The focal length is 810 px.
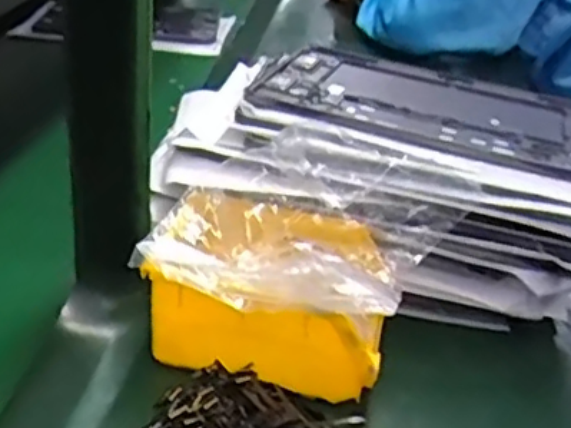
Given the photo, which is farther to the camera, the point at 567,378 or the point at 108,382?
the point at 567,378

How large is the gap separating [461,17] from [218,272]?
29.08 inches

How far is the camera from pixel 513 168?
52.1cm

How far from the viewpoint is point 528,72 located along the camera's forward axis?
1.16 meters

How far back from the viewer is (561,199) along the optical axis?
51.1cm

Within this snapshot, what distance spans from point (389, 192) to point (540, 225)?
0.300 ft

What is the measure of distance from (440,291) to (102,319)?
0.22 meters

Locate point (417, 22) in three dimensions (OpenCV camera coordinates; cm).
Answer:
(17.0, -25.1, 109.2)

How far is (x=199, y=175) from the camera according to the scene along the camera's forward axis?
0.51 metres

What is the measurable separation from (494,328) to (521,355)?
25 millimetres

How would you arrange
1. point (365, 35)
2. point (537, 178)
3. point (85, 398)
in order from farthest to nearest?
point (365, 35) > point (537, 178) > point (85, 398)

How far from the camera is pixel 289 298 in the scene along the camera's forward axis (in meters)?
0.42

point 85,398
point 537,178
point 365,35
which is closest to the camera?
point 85,398

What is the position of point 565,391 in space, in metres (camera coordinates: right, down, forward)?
(0.176, 0.113, 0.529)

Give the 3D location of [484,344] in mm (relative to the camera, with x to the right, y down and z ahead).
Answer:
(132, 87, 555)

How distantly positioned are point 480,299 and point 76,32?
0.31 m

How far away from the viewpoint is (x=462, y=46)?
3.665 feet

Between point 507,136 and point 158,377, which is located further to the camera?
point 507,136

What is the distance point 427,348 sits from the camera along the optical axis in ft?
1.79

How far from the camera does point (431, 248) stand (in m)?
0.53

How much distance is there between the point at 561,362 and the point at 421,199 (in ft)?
0.47

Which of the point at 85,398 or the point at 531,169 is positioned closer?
the point at 85,398

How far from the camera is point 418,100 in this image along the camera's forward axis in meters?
0.61
